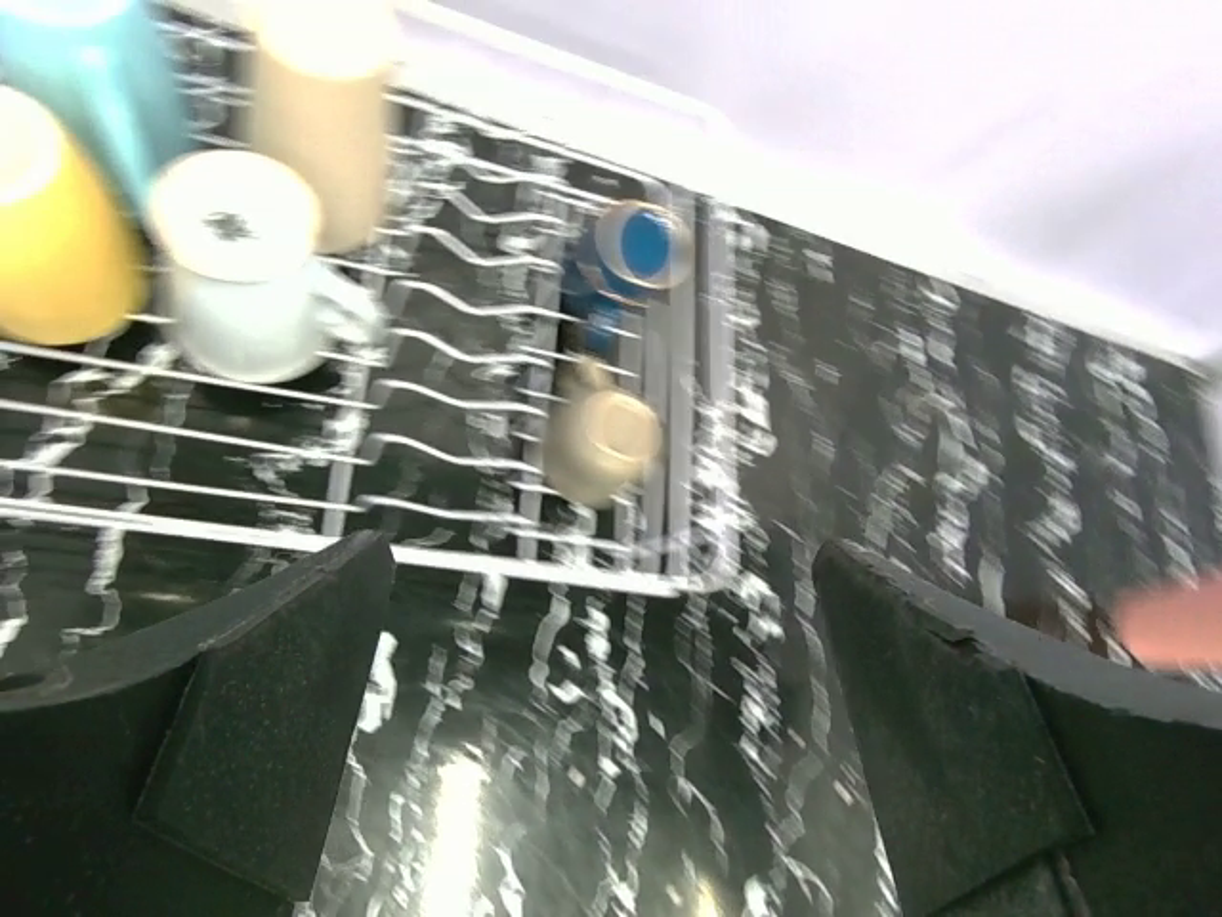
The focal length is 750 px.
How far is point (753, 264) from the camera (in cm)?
60.1
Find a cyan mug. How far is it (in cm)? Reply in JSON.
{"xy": [105, 69], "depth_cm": 32.9}
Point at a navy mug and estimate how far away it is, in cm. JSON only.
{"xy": [642, 247], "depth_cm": 43.1}
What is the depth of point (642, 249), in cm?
43.1
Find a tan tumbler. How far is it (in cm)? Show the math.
Location: (325, 106)
Endpoints: (247, 127), (390, 127)
Apparent size = 390 − 247 = 143 px
Actual size ≈ 7.0 cm
Depth = focal length × actual size / apparent size = 750 × 7.0 / 143 = 36.7 cm
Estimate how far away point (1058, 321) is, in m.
0.737
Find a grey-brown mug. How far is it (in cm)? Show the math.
Location: (602, 436)
Endpoints: (552, 484), (631, 394)
Apparent size = √((631 − 552)² + (484 − 394)²) = 120 px
Actual size ≈ 7.1 cm
Depth = focal length × actual size / apparent size = 750 × 7.1 / 120 = 44.4 cm
